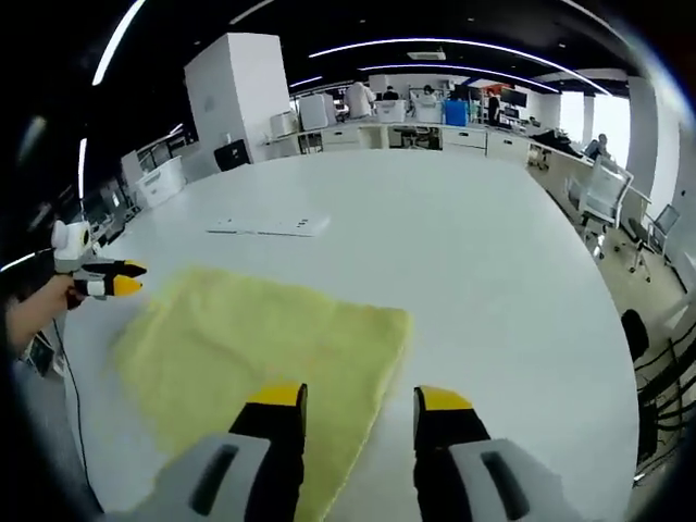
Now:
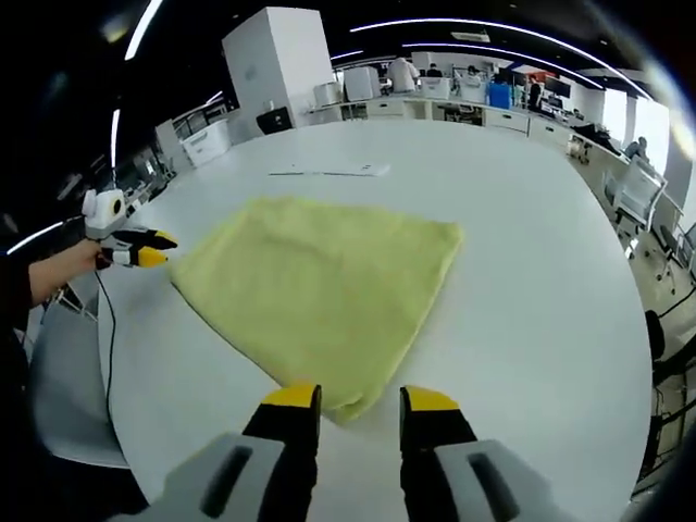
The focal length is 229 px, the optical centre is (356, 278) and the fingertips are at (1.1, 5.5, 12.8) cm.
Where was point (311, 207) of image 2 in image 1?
[238, 286]
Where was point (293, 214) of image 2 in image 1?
[216, 300]
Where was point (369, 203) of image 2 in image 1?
[300, 280]
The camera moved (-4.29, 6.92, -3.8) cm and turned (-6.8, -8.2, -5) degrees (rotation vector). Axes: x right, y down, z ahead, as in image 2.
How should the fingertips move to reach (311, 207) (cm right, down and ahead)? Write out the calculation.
Match in image 1: (238, 286)
Lens distortion: too large to triangulate
Depth by eye ≈ 31.7 cm
Right of the camera ≈ -6.6 cm
Down from the camera ≈ -10.4 cm
Offset = (right, down, depth) − fingertips = (-6.6, -10.4, 31.7) − (1.1, 5.5, 12.8) = (-7.7, -15.9, 18.9) cm
Would closing now pinch that exact spot? no
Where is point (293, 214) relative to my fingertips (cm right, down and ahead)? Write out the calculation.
Match in image 1: (216, 300)
Lens distortion: too large to triangulate
Depth by eye ≈ 31.2 cm
Right of the camera ≈ -9.2 cm
Down from the camera ≈ -9.3 cm
Offset = (right, down, depth) − fingertips = (-9.2, -9.3, 31.2) − (1.1, 5.5, 12.8) = (-10.3, -14.8, 18.4) cm
Would closing now pinch that exact spot? no
